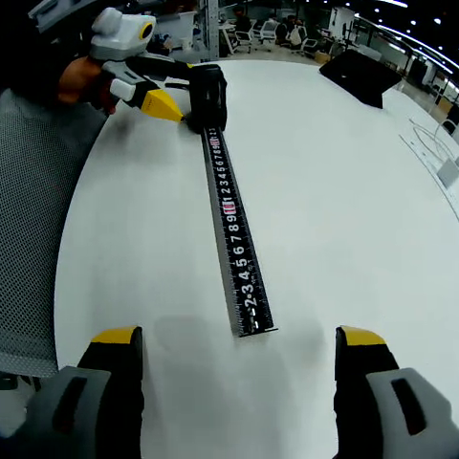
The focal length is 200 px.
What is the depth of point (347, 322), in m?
0.133
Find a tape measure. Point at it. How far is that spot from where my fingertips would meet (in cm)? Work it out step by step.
Where the fingertips would meet: pixel (238, 328), depth ≈ 12.5 cm
Tape measure: pixel (242, 281), depth ≈ 13.9 cm
Forward = object depth − fingertip depth = 13.9 − 12.5 = 1.4 cm
Right of the fingertips ≈ 0.3 cm
Down from the fingertips ≈ -3.0 cm
Total distance = √(forward² + right² + down²) = √(1.4² + 0.3² + (-3.0)²) = 3.3 cm
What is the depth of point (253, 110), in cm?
27.3
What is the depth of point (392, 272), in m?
0.150
